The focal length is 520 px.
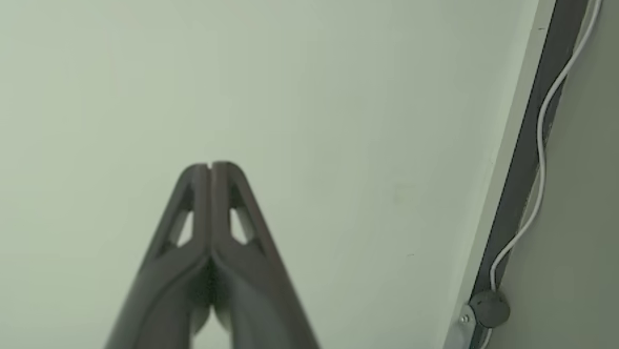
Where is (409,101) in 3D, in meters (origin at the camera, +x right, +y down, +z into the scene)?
(0.125, -0.095, 0.701)

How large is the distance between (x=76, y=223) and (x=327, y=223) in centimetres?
35.6

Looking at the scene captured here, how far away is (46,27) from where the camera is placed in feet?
1.685

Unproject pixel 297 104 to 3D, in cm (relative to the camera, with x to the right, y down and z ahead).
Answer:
(-1.4, -8.8, 66.1)

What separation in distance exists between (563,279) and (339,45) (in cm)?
37.3

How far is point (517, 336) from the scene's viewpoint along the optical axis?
77.3cm

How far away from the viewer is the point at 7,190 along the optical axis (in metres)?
0.606

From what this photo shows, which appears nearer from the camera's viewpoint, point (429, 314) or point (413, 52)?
point (413, 52)

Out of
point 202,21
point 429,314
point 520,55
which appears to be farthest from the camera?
point 429,314

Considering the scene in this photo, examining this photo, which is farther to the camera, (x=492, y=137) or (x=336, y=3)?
(x=492, y=137)

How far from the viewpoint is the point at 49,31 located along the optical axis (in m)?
0.517

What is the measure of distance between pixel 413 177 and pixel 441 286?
9.36 inches

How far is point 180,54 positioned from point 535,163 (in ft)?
1.490

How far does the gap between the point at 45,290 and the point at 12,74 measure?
0.347m

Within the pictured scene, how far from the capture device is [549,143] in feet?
2.233

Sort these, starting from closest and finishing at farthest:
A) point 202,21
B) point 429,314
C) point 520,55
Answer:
point 202,21 → point 520,55 → point 429,314

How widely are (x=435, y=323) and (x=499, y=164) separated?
0.338 metres

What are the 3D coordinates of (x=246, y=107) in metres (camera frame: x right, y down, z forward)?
(-0.077, -0.083, 0.643)

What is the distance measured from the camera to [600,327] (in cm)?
63.4

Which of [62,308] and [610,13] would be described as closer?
[610,13]

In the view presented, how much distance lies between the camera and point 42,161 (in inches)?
23.62

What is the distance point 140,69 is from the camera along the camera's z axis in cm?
57.5

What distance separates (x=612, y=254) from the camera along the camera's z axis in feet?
1.998
